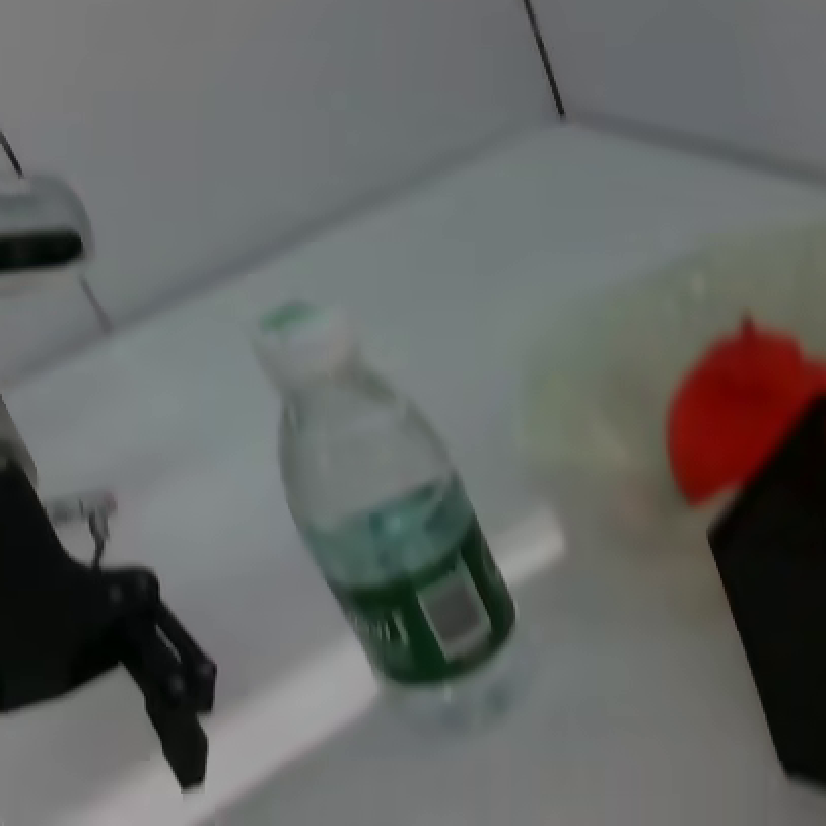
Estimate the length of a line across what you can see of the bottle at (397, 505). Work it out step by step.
Physical size ≈ 5.8 cm
Edge pixels: (310, 549), (458, 475)
Apparent size = √((458 - 310)² + (549 - 475)²) = 165 px
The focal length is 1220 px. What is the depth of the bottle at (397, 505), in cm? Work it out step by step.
Depth = focal length · physical size / apparent size = 1220 · 5.8 / 165 = 42.9 cm
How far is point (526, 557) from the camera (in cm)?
52.7
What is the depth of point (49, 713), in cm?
56.2
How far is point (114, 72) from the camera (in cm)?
88.0
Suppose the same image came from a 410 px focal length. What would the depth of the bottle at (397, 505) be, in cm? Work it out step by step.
Depth = focal length · physical size / apparent size = 410 · 5.8 / 165 = 14.4 cm
